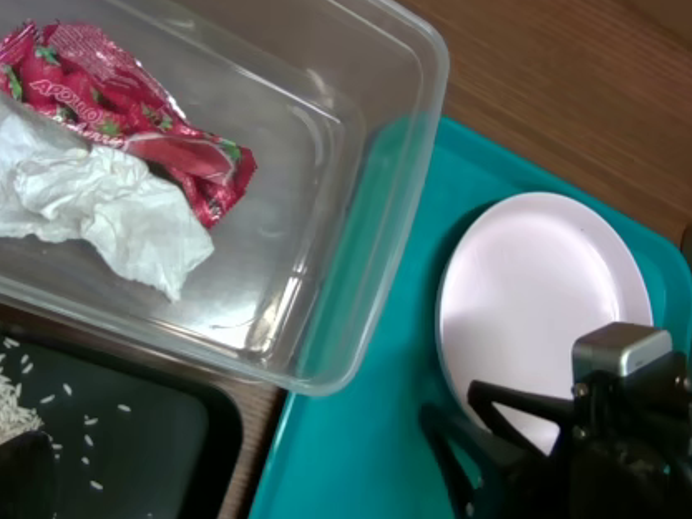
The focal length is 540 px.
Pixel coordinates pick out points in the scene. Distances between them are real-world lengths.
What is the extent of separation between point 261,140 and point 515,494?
0.24m

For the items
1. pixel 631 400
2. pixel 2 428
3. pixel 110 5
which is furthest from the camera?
pixel 110 5

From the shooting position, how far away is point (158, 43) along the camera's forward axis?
31.2 cm

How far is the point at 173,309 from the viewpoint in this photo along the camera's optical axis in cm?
29.6

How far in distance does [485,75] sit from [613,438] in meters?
0.29

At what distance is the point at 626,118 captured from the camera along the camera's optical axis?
0.47m

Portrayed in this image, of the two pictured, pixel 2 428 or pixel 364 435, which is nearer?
pixel 2 428

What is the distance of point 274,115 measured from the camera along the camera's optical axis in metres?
0.33

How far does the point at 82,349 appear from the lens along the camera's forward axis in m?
0.27

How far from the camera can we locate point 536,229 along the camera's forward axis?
40.0 cm

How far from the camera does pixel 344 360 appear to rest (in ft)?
0.75

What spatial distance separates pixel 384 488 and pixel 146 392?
0.516 feet

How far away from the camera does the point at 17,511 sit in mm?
80

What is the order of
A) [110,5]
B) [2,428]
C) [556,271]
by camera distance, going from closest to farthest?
[2,428]
[110,5]
[556,271]

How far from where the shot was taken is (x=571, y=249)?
16.20 inches

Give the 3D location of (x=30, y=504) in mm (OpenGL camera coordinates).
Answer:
(-51, -40, -83)

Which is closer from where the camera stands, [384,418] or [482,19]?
[384,418]

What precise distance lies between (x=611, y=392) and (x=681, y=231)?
324 mm

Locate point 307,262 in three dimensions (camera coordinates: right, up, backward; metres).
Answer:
(-0.024, -0.002, -0.332)

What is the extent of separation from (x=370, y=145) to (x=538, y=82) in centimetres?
18.1

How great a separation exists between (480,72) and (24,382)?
0.37 metres

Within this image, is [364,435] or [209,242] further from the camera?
[364,435]

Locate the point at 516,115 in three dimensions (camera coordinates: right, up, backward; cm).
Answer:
(13.0, 11.0, -42.2)
